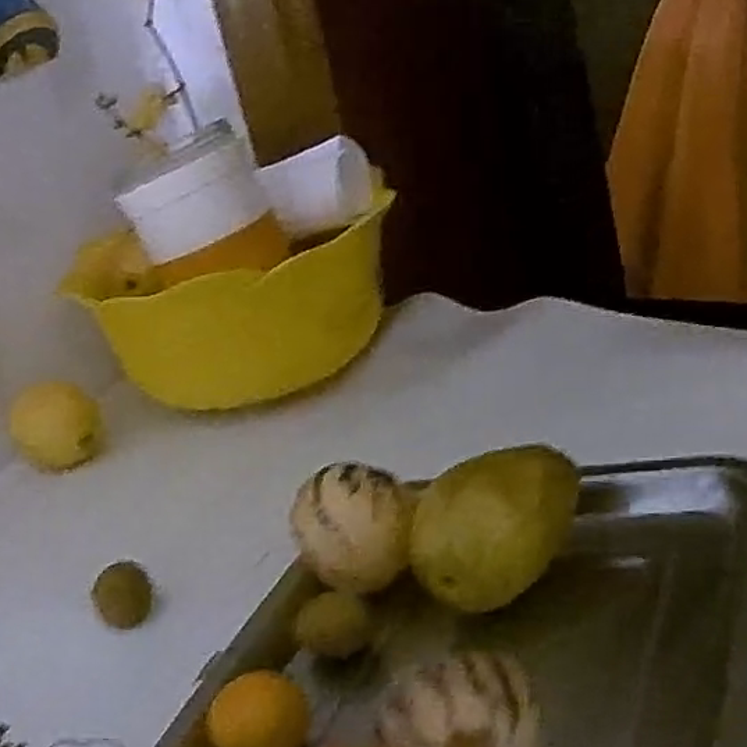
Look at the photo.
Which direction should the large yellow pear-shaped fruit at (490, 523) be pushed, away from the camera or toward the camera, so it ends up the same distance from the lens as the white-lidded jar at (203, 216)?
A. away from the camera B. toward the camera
A
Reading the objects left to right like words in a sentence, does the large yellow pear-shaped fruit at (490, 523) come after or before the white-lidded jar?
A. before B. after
B
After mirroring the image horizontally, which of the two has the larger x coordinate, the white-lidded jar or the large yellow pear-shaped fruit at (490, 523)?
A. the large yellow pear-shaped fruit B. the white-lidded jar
B
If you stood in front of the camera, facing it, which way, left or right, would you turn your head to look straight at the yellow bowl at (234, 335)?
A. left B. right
B
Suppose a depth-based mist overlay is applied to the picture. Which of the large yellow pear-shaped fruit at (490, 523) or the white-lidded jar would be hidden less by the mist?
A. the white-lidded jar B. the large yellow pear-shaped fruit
B
